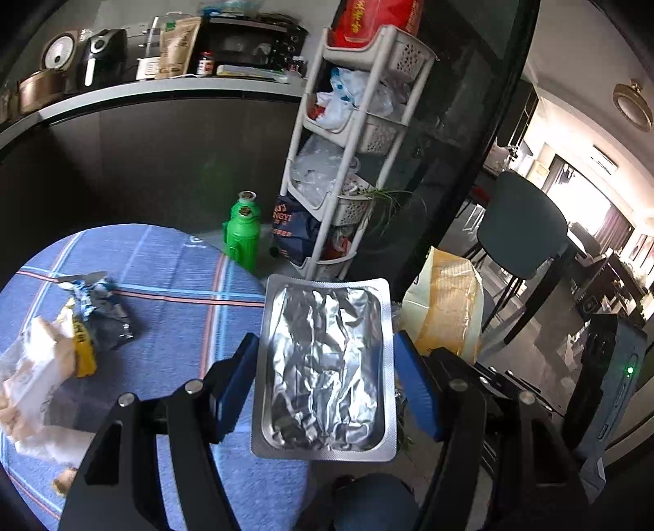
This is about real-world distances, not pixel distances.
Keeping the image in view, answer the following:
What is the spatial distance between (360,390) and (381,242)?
0.91 metres

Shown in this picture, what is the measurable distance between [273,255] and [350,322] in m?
1.17

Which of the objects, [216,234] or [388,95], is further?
[216,234]

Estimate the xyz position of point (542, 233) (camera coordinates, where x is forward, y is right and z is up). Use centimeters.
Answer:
(89.4, 106.0, 18.8)

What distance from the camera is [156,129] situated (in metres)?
0.70

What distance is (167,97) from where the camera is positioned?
63.6 cm

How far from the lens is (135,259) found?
301 mm

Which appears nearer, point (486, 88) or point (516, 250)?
point (486, 88)

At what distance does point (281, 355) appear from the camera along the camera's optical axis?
0.11 meters

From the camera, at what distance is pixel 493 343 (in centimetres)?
129.3

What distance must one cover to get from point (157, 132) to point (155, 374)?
958 millimetres

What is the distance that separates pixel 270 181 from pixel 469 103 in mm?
972

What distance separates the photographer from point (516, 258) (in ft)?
3.49

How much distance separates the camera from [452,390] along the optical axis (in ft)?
0.23

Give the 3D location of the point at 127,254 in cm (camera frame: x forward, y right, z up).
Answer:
(30.2, -31.3, 2.7)

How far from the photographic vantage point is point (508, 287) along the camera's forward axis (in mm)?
1187

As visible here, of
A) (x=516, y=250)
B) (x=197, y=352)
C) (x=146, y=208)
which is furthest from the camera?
(x=516, y=250)
